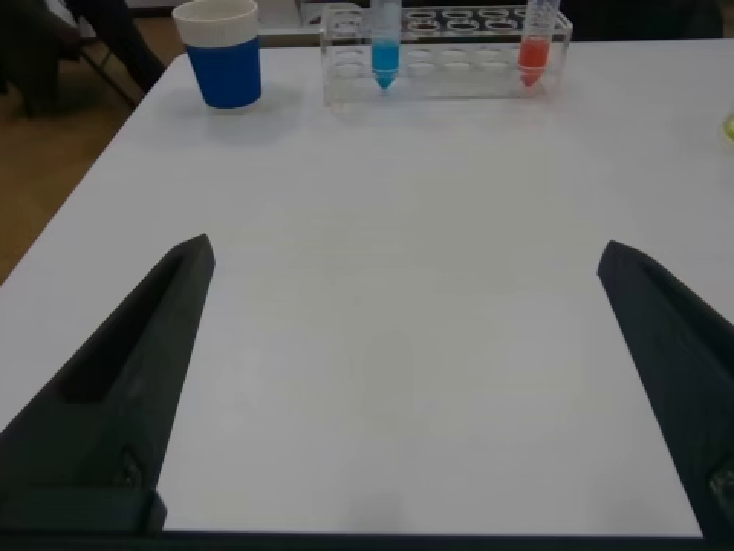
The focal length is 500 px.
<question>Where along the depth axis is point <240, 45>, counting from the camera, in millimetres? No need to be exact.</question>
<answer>~445 mm.</answer>
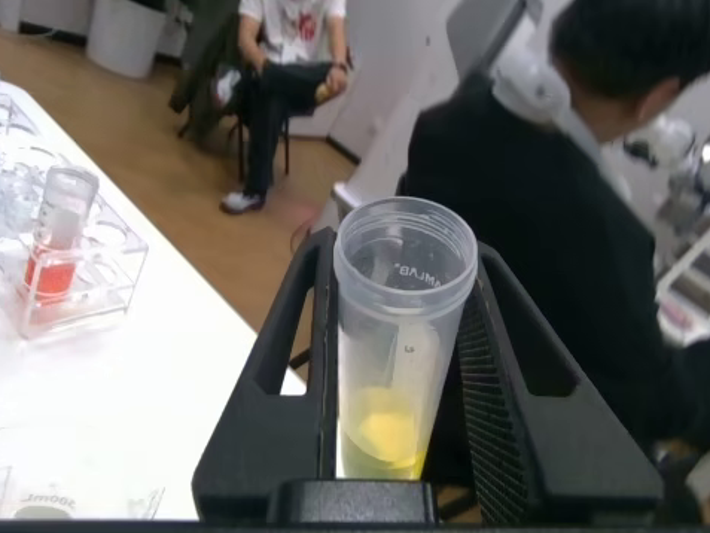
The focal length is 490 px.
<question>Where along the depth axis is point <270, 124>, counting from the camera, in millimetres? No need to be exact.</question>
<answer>~2044 mm.</answer>
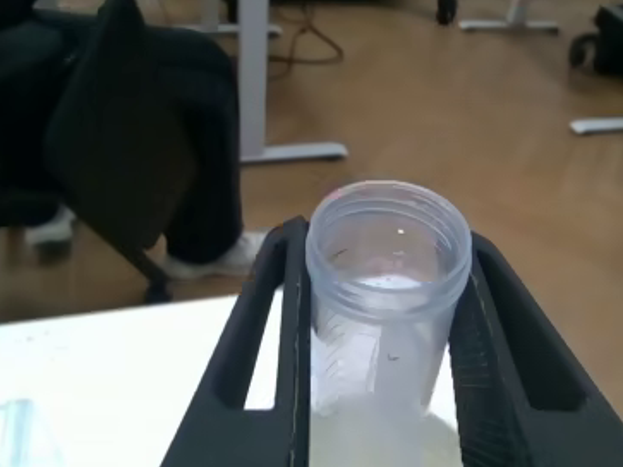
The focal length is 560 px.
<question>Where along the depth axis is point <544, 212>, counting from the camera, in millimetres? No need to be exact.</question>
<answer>~1610 mm.</answer>
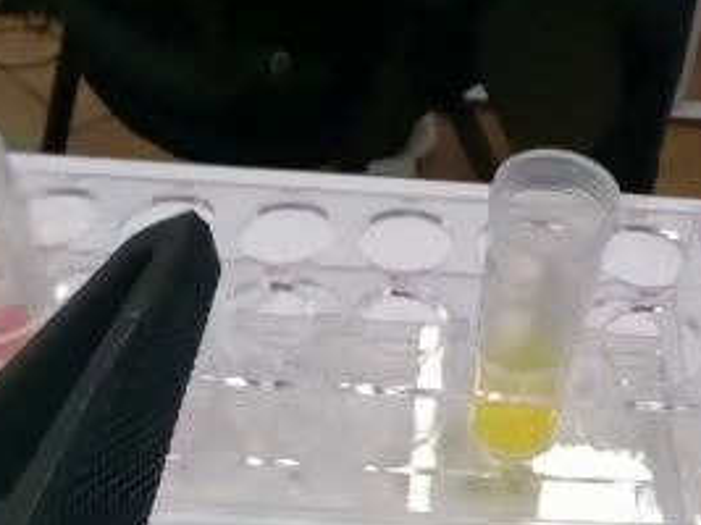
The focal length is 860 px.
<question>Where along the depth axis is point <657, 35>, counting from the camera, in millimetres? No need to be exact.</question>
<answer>~996 mm.</answer>
